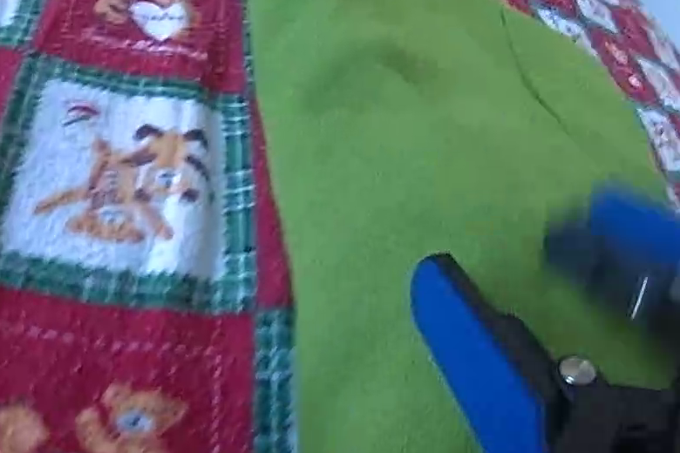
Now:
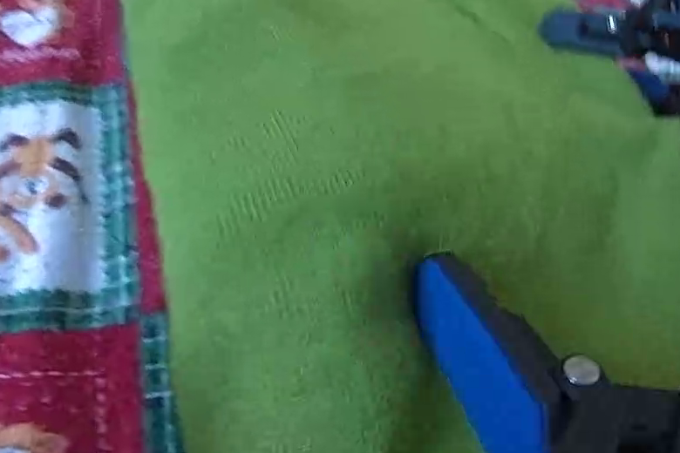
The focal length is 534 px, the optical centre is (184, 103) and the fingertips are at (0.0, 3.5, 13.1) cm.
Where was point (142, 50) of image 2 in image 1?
[270, 69]
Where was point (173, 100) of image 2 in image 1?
[295, 123]
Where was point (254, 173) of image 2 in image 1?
[359, 205]
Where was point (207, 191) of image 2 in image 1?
[321, 213]
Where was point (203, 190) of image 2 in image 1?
[317, 211]
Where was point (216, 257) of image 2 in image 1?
[326, 271]
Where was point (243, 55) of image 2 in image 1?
[353, 92]
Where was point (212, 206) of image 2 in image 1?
[324, 227]
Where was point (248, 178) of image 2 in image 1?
[354, 208]
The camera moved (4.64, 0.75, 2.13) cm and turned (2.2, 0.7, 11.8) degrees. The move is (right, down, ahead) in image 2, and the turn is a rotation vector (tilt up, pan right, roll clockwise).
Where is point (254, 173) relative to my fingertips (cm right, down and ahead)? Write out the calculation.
In image 1: (359, 205)
Lens distortion: too large to triangulate
Estimated depth ≈ 13.1 cm
Right of the camera = (x − centre x) × depth / focal length = (254 − 184) × 13.1 / 534 = 1.7 cm
Down from the camera = (y − centre y) × depth / focal length = (173 − 103) × 13.1 / 534 = 1.7 cm
From the fingertips = (right, down, depth) − fingertips = (1.7, 1.7, 13.1) − (0.0, 3.5, 13.1) = (1.7, -1.8, 0.0) cm
If I closed now, would that point be between the fingertips? maybe
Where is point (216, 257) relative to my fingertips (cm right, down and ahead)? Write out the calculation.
In image 1: (326, 271)
Lens distortion: too large to triangulate
Estimated depth ≈ 12.3 cm
Right of the camera ≈ 0.8 cm
Down from the camera ≈ 3.7 cm
From the fingertips = (right, down, depth) − fingertips = (0.8, 3.7, 12.3) − (0.0, 3.5, 13.1) = (0.8, 0.2, -0.8) cm
If I closed now, would that point be between the fingertips? yes
